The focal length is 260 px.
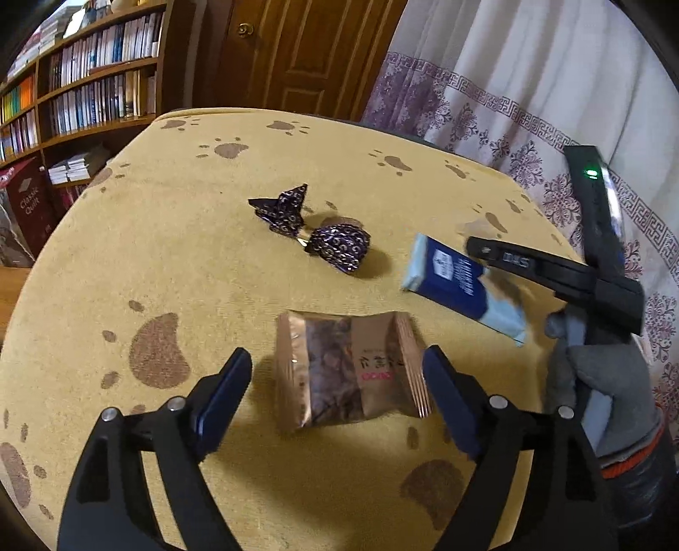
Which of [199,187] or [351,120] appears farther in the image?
[351,120]

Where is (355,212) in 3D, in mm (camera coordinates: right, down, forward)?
(16, -61, 230)

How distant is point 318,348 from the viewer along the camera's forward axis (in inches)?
4.93

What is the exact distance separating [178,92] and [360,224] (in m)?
1.157

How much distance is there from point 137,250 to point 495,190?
547 millimetres

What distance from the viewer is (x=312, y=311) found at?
0.506 feet

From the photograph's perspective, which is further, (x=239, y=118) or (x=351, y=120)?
(x=351, y=120)

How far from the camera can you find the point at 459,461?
113 mm

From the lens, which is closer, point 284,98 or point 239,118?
point 239,118

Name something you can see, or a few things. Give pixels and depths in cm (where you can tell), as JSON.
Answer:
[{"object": "yellow paw-print table", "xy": [169, 254], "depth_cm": 15.0}, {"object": "wooden door", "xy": [306, 55]}, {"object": "bookshelf", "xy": [85, 84]}, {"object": "copper foil snack pack", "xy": [348, 372], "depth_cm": 12.1}, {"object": "dark purple patterned wrapped candy", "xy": [313, 232], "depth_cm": 17.3}]

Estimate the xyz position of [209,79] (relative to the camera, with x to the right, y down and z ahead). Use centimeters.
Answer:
(-56.0, -88.3, 78.7)

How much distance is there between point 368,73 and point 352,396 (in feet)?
4.092

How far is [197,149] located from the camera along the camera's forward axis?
0.795ft

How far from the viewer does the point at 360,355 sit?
129mm

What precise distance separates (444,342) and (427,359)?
0.064 meters

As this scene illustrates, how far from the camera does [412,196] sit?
0.922 ft

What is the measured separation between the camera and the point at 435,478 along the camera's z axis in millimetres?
104

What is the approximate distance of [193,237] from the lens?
0.165 meters
